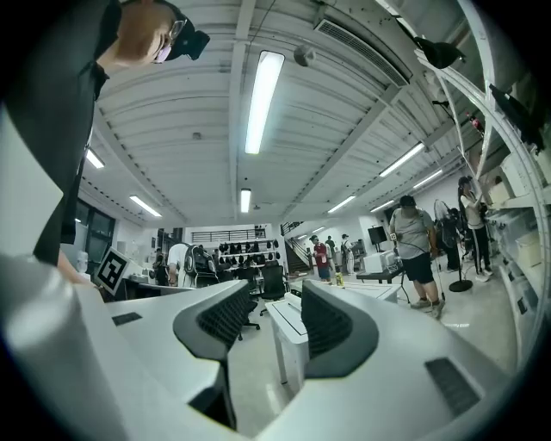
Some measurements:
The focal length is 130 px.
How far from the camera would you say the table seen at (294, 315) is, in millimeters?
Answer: About 601mm from the camera.
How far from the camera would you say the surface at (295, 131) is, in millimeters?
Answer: About 1786mm from the camera.
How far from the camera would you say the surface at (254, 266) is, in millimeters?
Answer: About 3702mm from the camera.
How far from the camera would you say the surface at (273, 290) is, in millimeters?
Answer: About 2725mm from the camera.
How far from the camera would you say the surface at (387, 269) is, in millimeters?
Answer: About 1392mm from the camera.
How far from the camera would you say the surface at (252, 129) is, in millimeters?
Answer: About 1294mm from the camera.
